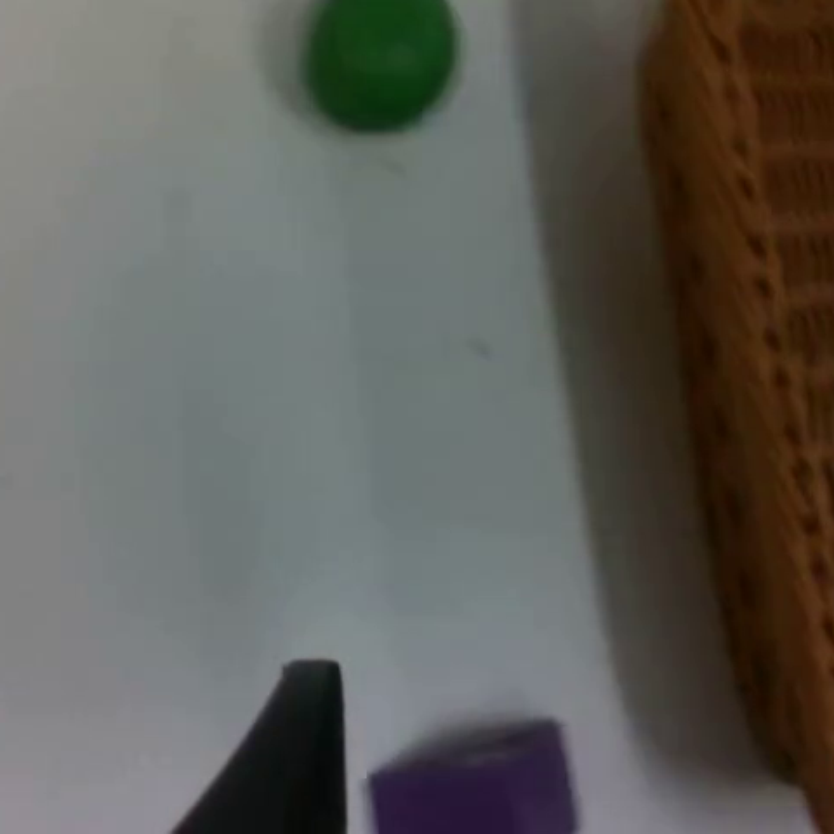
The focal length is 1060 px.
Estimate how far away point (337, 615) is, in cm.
28.2
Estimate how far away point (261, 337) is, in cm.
29.0
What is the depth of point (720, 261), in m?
0.293
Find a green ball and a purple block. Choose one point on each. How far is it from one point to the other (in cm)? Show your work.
Green ball: pixel (379, 59), depth ≈ 28.4 cm
Purple block: pixel (475, 784), depth ≈ 26.7 cm
Offset across the image ≈ 18.8 cm
Depth offset = 28.4 - 26.7 = 1.7 cm
Straight-line distance = √(offset across the image² + depth offset²) = √(18.8² + 1.7²) = 18.9 cm
